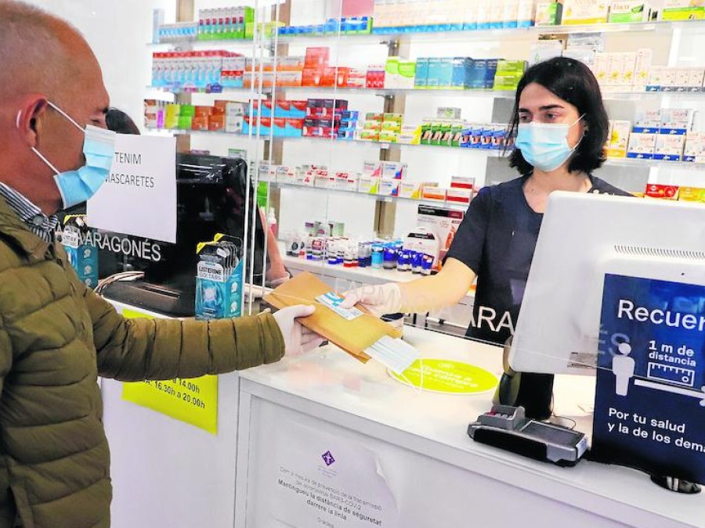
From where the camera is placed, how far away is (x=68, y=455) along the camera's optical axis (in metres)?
1.04

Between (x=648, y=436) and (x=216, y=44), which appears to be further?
(x=216, y=44)

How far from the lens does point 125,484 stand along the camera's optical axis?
71.1 inches

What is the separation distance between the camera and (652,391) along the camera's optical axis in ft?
3.78

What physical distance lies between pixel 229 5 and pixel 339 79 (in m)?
1.08

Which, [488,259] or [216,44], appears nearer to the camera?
[488,259]

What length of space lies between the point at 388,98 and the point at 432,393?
10.9 ft

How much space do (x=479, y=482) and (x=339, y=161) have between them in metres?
3.66

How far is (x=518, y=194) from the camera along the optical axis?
2394 millimetres

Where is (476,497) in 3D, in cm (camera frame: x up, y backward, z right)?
(-45, -122, 24)

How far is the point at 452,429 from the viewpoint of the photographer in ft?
4.21

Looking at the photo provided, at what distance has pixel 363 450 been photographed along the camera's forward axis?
1.35 metres

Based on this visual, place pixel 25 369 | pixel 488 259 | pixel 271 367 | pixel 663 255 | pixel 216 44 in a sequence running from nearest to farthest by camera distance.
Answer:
pixel 25 369 → pixel 663 255 → pixel 271 367 → pixel 488 259 → pixel 216 44

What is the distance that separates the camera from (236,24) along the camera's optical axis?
16.5ft

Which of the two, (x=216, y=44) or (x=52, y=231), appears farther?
(x=216, y=44)

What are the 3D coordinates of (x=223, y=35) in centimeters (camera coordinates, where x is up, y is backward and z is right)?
(186, -508, -105)

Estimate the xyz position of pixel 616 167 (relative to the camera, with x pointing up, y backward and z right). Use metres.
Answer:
(0.57, -3.69, 1.54)

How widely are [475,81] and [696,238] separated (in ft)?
10.4

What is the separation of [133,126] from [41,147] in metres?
1.10

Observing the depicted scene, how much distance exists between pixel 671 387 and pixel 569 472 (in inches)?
9.3

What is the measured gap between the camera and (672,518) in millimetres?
1035

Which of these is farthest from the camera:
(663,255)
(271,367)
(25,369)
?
(271,367)

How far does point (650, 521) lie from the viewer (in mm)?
1052
